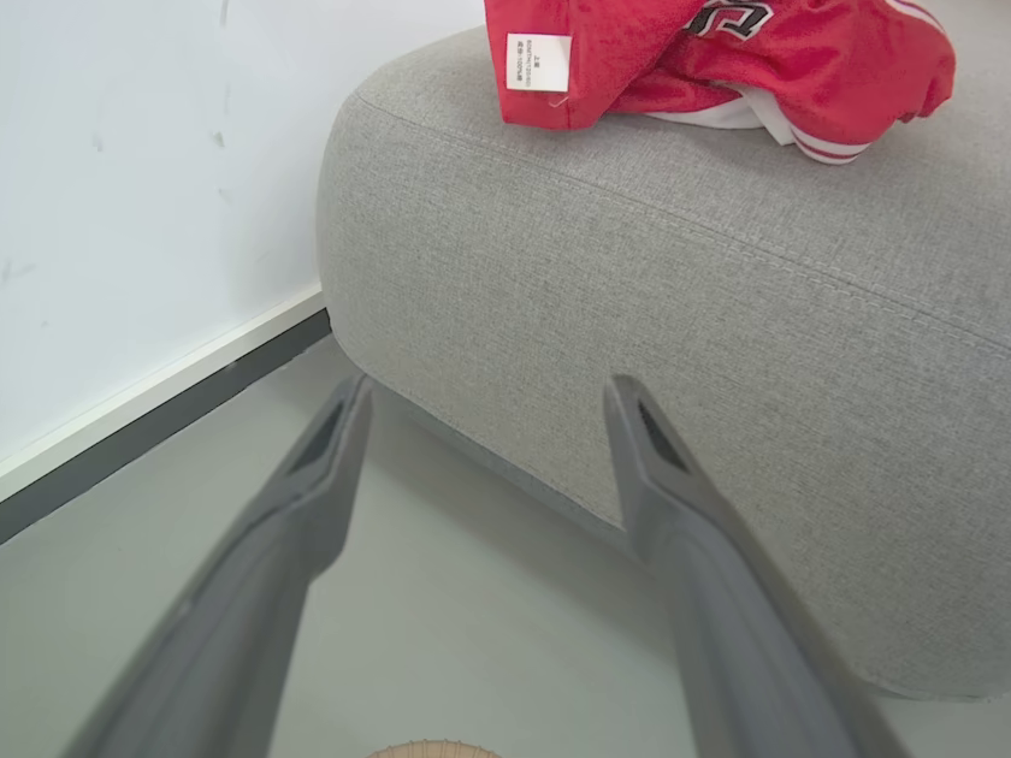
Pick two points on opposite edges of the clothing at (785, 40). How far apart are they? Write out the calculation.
Physical size ≈ 23.1 cm
Opposite edges: (488, 40), (949, 40)
Size in pixels = 949 - 488 = 461 px
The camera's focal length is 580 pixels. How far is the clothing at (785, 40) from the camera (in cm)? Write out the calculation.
Distance = focal length · physical size / size in pixels = 580 · 23.1 / 461 = 29.1 cm
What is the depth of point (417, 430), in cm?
58.7
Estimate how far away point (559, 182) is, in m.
0.326
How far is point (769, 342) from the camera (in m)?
0.285
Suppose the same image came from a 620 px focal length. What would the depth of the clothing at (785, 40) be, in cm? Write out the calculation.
Distance = focal length · physical size / size in pixels = 620 · 23.1 / 461 = 31.1 cm
